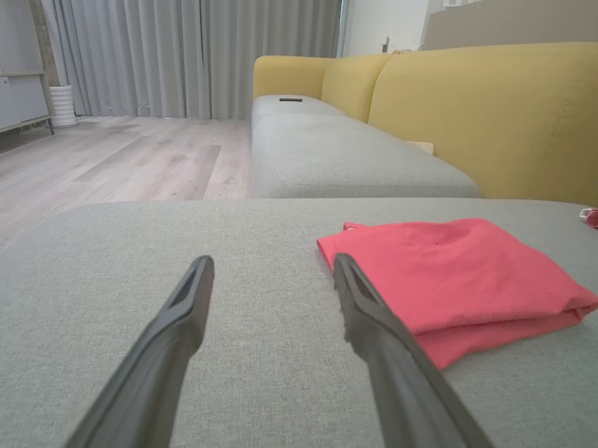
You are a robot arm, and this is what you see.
* **the point at (x=435, y=81) z distance from camera:** 113.0 cm
* **farther from camera (the point at (x=213, y=20) vs the point at (x=65, y=94)):** the point at (x=213, y=20)
* **relative depth the point at (x=68, y=311) wrt the point at (x=193, y=320):** 17.2 cm
* **the point at (x=512, y=389) or the point at (x=592, y=303) in front:** the point at (x=512, y=389)
* **range the point at (x=65, y=94) to the point at (x=213, y=20):** 167.9 cm
* **Euclidean distance the point at (x=68, y=311) to the point at (x=512, y=389):** 36.8 cm
